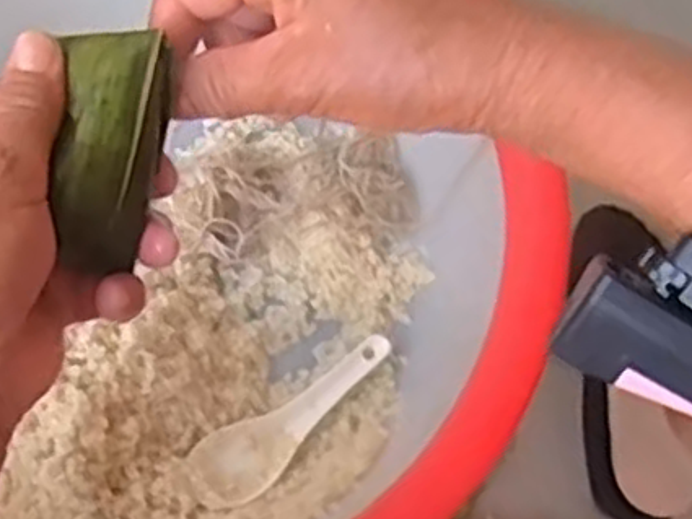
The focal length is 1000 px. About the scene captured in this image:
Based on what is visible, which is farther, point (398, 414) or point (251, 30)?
point (398, 414)

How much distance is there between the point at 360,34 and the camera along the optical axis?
0.292 m

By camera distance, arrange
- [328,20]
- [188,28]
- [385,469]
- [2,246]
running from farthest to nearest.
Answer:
[385,469], [188,28], [328,20], [2,246]

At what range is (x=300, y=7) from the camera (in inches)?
11.94

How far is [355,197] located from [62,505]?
22.1 centimetres

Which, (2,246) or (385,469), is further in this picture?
(385,469)

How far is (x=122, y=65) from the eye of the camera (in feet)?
1.000

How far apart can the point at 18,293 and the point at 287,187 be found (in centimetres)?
28.4

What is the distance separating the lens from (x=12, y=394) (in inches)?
11.02

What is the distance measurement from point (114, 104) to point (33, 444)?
8.04 inches

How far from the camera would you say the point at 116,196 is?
0.310 meters

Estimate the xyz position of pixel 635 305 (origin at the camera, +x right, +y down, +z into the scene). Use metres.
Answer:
(0.077, 0.012, 0.279)

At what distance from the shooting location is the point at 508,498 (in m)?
0.761

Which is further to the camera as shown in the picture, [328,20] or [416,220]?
[416,220]

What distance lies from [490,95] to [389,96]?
1.12 inches

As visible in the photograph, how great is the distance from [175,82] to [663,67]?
0.146 m

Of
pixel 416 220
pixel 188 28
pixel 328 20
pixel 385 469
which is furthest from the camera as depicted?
pixel 416 220

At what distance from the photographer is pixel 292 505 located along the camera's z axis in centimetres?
44.5

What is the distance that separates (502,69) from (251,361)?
0.892 ft

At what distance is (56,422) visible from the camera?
437 mm

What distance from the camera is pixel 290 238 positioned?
541mm

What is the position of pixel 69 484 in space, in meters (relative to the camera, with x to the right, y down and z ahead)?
(-0.122, 0.099, 0.433)

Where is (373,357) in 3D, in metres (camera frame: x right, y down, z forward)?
(0.014, 0.050, 0.515)
